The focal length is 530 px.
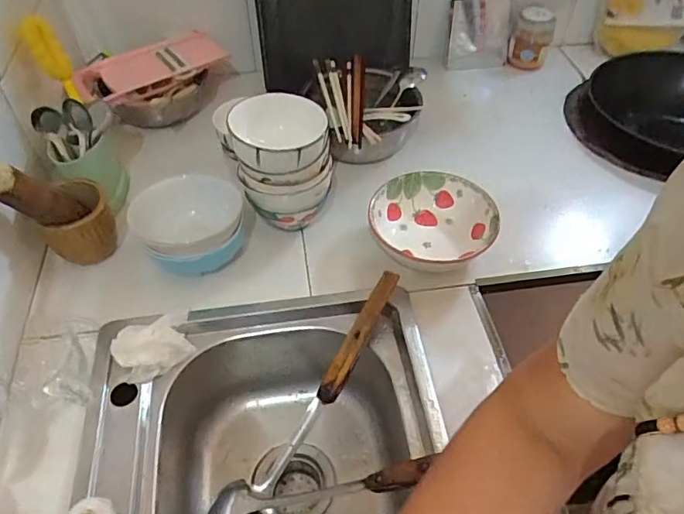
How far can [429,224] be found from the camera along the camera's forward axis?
2.563ft

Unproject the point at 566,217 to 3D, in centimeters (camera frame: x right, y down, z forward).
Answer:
(44.3, -7.7, 104.7)

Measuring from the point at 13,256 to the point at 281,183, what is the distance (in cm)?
35.0

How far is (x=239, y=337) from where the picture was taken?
26.86 inches

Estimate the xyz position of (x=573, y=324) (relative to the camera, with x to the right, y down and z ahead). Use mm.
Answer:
(144, 42, 330)

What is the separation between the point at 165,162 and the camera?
3.144 ft

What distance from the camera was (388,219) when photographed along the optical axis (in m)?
0.767

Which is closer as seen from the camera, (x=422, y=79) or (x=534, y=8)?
(x=422, y=79)

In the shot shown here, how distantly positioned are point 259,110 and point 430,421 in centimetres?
44.0

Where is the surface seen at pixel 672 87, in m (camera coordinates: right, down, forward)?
(0.588, -0.303, 0.946)

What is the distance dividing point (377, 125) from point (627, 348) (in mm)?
634

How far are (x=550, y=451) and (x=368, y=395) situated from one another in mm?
431

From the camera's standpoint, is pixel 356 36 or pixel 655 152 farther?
pixel 356 36

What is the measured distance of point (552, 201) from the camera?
1.040 metres

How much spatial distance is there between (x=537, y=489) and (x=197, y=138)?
796 mm

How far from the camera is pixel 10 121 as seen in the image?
2.295 feet

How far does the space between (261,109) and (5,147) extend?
13.60 inches

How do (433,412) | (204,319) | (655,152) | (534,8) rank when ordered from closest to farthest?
(433,412)
(204,319)
(655,152)
(534,8)

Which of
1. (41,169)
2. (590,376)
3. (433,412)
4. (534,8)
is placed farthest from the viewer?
(534,8)

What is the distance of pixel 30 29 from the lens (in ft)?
2.423

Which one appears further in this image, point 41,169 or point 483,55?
point 483,55

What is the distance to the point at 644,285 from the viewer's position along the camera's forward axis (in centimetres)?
25.7

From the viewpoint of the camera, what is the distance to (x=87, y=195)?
2.395ft
